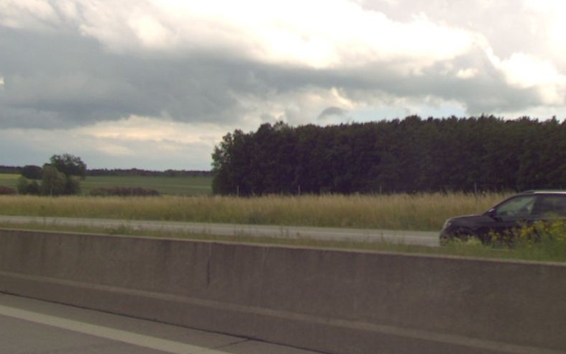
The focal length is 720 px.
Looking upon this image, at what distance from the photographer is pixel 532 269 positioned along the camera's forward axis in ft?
17.3

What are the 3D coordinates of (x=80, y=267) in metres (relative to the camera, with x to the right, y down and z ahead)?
(-2.61, 1.13, 9.33)

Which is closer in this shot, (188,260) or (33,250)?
(188,260)

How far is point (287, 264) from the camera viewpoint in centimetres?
688

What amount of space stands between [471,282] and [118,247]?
475 cm

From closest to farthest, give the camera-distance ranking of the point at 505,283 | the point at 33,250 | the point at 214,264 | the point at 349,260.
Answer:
1. the point at 505,283
2. the point at 349,260
3. the point at 214,264
4. the point at 33,250

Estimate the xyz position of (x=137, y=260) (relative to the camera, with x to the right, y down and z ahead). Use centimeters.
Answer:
(-170, 95, 849)

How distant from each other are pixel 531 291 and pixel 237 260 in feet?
10.3

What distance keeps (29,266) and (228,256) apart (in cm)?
395

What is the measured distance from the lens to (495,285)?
5.45 metres

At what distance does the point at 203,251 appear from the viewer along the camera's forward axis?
25.6 feet

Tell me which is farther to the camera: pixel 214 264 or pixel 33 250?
pixel 33 250

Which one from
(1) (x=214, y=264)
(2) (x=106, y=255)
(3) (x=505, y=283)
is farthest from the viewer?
(2) (x=106, y=255)

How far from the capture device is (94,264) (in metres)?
9.09

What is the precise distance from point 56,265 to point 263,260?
382 centimetres

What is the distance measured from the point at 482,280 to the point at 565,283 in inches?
26.1

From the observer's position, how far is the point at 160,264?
8.20m

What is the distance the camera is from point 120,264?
8.75 m

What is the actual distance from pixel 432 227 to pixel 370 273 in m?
24.9

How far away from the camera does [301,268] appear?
6744 mm

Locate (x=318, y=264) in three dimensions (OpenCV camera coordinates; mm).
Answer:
(336, 789, 6668)

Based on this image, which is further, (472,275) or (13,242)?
(13,242)

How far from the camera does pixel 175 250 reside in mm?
8119
